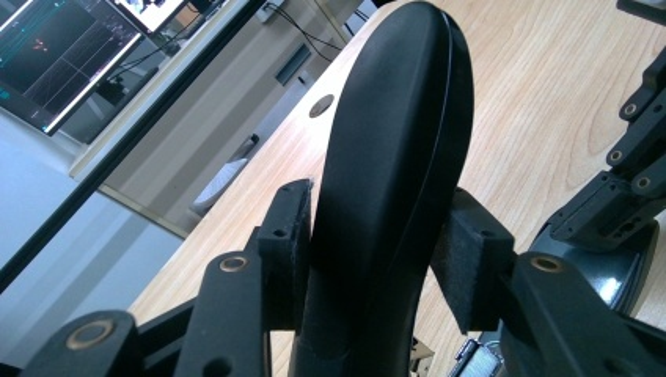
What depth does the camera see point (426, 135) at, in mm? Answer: 74 millimeters or so.
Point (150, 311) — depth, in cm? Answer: Estimated at 48.1 centimeters.
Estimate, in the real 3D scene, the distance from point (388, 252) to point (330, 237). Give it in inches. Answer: Straight line: 0.7 inches.
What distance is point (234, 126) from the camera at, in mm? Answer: Looks like 1528 millimeters.
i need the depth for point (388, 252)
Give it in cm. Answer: Roughly 7.8 centimeters.
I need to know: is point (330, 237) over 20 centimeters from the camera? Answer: Nope.
